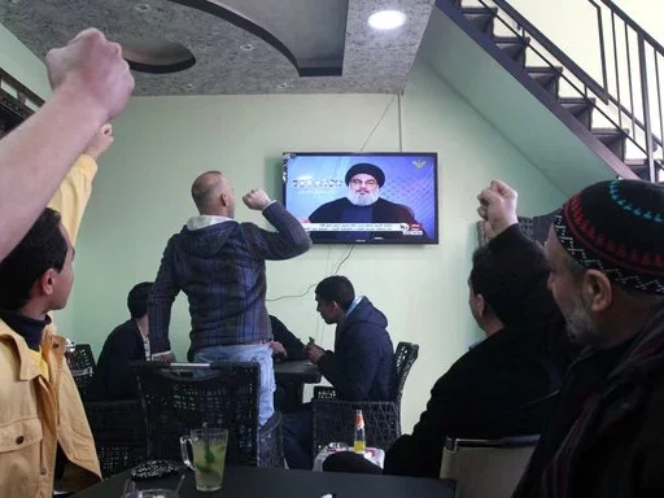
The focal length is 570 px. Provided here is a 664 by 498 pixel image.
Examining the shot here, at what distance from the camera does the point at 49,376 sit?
53.7 inches

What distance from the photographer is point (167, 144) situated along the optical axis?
4.82 m

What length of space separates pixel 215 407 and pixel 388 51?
9.53 feet

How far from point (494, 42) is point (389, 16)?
38.9 inches

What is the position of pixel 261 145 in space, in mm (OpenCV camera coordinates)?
(-591, -865, 4766)

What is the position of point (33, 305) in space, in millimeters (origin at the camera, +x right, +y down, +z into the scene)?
(-734, 139, 1412)

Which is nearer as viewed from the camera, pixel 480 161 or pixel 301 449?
pixel 301 449

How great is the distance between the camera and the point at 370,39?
373 cm

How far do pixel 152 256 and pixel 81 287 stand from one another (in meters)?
0.63

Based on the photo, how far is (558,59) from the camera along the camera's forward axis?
13.1 feet

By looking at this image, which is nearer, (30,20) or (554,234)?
(554,234)

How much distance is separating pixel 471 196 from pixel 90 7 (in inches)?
120

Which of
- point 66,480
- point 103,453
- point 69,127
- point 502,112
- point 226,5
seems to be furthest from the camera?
point 502,112

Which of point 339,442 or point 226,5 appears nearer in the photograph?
point 339,442

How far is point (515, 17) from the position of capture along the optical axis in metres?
3.97

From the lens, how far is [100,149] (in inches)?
66.0

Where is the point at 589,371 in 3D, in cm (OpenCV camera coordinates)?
(49, 23, 106)

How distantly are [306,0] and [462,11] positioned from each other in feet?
3.76

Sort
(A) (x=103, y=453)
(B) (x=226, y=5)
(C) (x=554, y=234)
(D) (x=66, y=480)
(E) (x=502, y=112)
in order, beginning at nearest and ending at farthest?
(C) (x=554, y=234) < (D) (x=66, y=480) < (A) (x=103, y=453) < (B) (x=226, y=5) < (E) (x=502, y=112)

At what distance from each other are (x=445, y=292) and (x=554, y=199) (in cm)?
121

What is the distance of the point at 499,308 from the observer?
1.48 metres

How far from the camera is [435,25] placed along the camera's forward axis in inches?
166

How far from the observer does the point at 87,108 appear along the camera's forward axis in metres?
0.62
